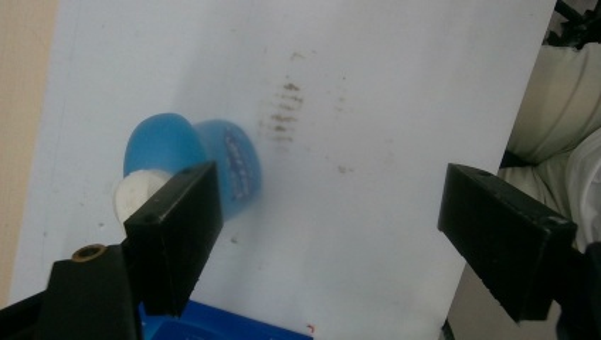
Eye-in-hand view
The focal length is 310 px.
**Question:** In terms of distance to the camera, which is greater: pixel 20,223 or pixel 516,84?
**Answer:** Pixel 20,223

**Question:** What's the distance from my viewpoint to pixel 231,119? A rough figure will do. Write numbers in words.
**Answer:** Thirty-three centimetres

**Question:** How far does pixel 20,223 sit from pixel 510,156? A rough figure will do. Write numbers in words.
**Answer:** Seventy-one centimetres

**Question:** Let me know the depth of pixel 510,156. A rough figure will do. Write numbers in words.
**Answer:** Fifty-one centimetres

